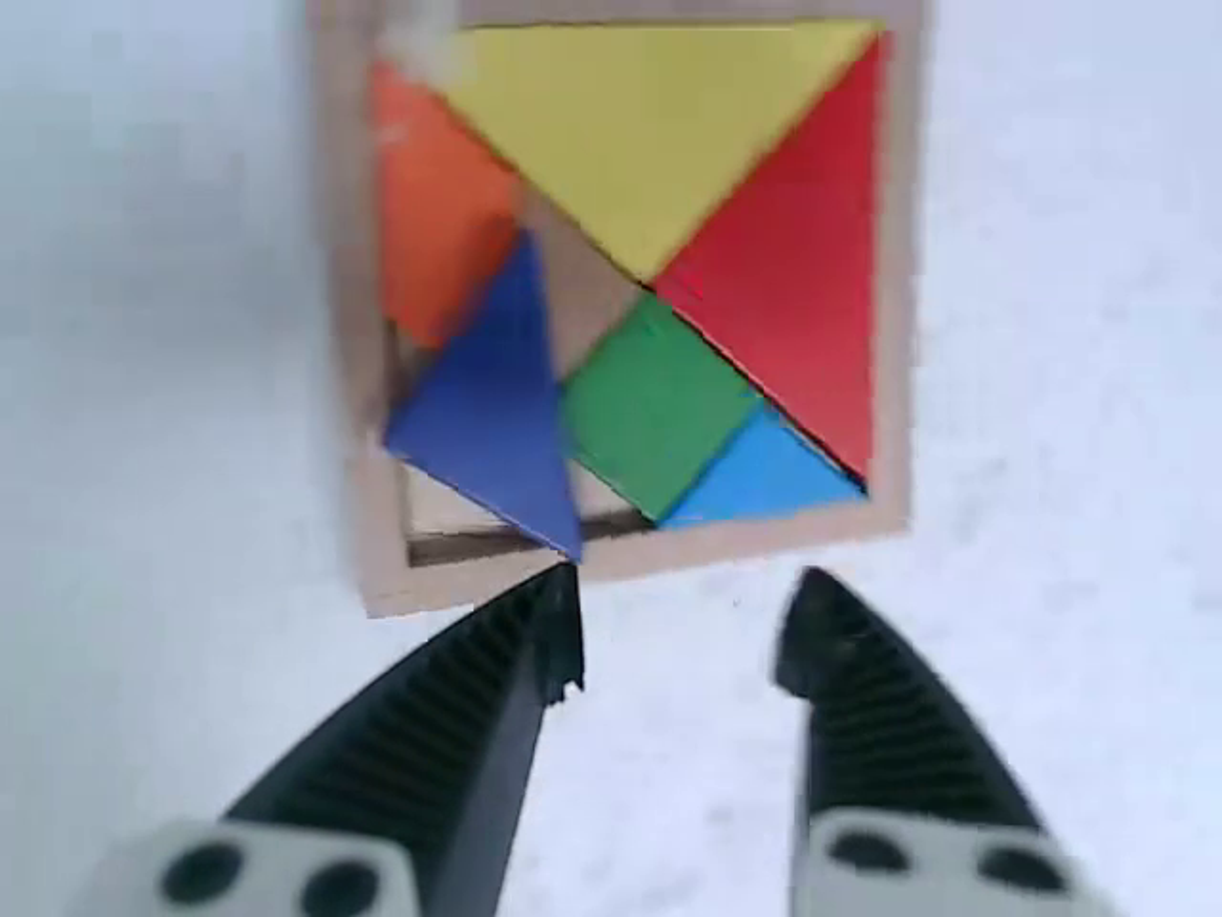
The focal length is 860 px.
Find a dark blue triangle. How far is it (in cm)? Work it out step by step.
Location: (489, 392)
Edges: (388, 419), (560, 394)
Apparent span = √((560 − 388)² + (419 − 394)²) = 174 px
True span ≈ 3.3 cm
Depth = focal length × true span ÷ apparent span = 860 × 3.3 ÷ 174 = 16.3 cm
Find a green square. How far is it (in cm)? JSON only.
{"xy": [659, 404], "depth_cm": 17.4}
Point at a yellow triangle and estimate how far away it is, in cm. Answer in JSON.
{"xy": [650, 115], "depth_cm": 15.5}
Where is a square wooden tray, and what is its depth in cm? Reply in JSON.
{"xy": [631, 556], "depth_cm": 17.7}
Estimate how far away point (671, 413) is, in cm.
17.4
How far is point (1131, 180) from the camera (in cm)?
17.9
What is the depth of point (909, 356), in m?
0.179
